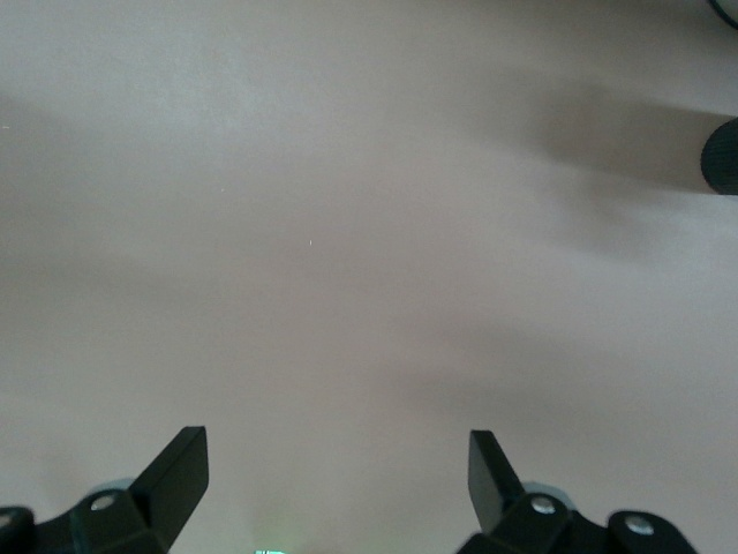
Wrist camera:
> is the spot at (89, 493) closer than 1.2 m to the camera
Yes
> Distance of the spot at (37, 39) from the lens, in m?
0.541
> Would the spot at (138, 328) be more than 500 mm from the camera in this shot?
Yes
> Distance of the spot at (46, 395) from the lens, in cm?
63.2
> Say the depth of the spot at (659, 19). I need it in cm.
52.6
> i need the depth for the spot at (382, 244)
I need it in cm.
58.4
